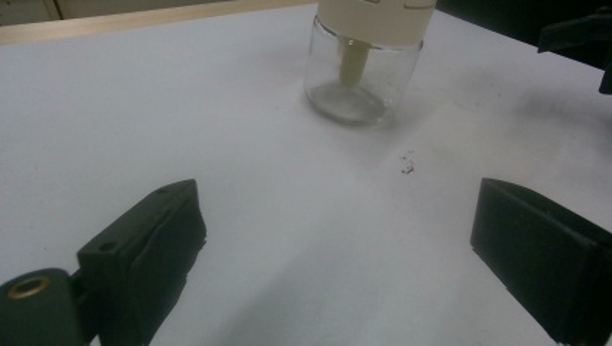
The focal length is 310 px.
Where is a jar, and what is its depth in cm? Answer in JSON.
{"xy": [364, 71], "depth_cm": 22.1}
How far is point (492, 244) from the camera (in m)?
0.083
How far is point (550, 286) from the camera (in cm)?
6.7
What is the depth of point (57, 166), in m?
0.180
